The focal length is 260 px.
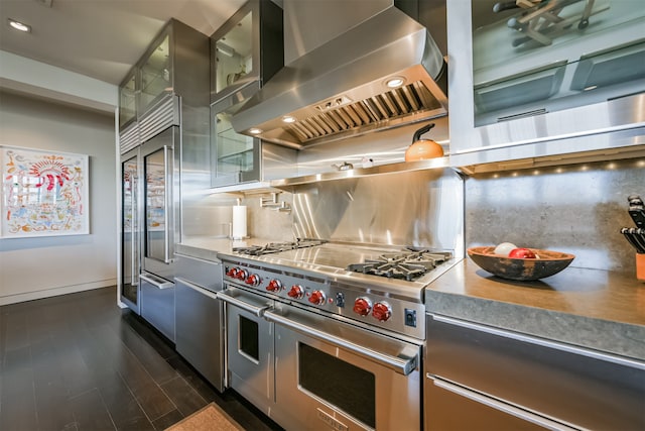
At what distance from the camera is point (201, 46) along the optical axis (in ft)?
8.14

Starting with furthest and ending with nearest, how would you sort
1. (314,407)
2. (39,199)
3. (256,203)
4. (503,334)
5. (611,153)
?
(39,199) > (256,203) > (314,407) > (611,153) > (503,334)

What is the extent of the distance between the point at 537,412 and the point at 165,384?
213 centimetres

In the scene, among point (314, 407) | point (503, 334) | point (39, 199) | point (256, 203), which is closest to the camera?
point (503, 334)

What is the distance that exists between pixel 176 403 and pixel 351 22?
251 centimetres

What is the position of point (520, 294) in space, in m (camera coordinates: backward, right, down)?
(-0.77, 0.59, 0.23)

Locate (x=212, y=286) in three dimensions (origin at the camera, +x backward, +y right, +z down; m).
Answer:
(-1.75, -0.74, 0.48)

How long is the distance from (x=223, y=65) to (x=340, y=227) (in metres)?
1.92

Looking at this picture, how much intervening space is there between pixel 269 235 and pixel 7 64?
3.16 metres

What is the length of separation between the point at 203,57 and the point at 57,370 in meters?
2.89

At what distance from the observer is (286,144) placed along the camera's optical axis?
2090 millimetres

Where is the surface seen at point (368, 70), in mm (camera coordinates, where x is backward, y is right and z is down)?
(-1143, 202, -639)

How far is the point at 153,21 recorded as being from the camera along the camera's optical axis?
7.54 ft

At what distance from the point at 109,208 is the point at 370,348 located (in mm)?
4985

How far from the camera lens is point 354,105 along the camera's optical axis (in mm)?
1504

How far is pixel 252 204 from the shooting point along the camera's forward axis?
2.58 metres

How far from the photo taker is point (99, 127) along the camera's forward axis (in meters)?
4.16

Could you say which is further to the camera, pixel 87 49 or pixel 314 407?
pixel 87 49

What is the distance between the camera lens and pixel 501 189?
1276 millimetres

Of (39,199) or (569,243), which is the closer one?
(569,243)

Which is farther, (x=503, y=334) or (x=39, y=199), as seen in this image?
(x=39, y=199)

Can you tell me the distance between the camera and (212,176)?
2424 millimetres

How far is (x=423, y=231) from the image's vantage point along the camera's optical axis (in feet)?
4.93
